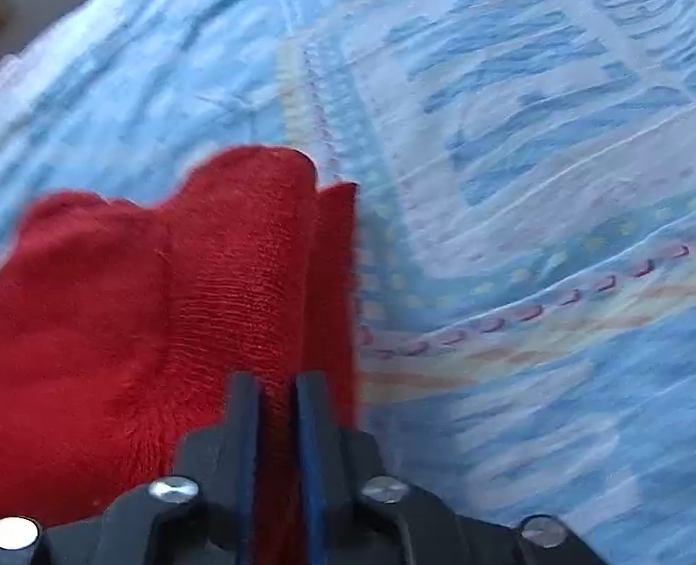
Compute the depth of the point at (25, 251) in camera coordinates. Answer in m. Roughly 0.219 m.
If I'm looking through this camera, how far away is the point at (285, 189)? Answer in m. 0.192 m.
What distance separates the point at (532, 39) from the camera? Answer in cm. Its depth is about 25.6 cm.
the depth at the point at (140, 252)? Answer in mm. 194 mm from the camera.
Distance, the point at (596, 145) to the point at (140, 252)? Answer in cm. Roughly 19.4 cm.
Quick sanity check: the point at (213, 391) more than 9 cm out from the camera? yes
